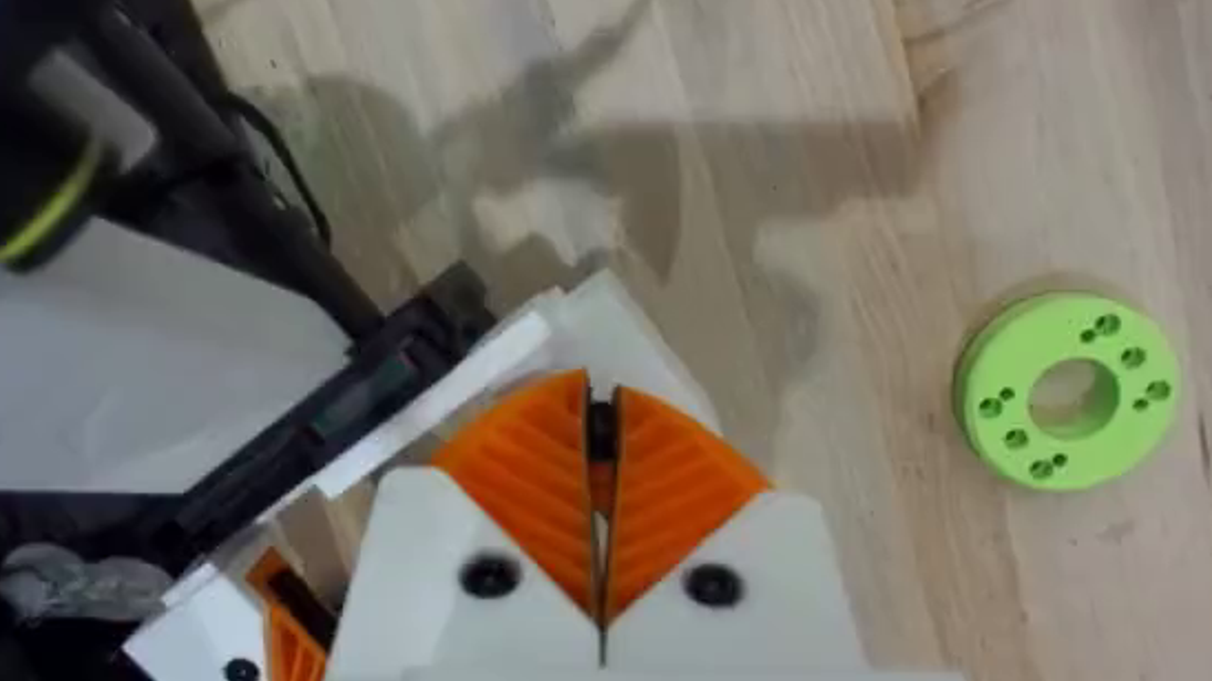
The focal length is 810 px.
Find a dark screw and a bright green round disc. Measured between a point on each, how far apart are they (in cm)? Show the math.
Dark screw: pixel (713, 580), depth: about 13.4 cm
Bright green round disc: pixel (1071, 445), depth: about 35.7 cm
Offset across the image: about 19.4 cm
Depth offset = 35.7 - 13.4 = 22.3 cm
Distance = sqrt(offset across the image^2 + depth offset^2) = sqrt(19.4^2 + 22.3^2) = 29.6 cm
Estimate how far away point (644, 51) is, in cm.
35.1
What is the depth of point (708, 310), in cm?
37.6
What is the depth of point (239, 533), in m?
0.234
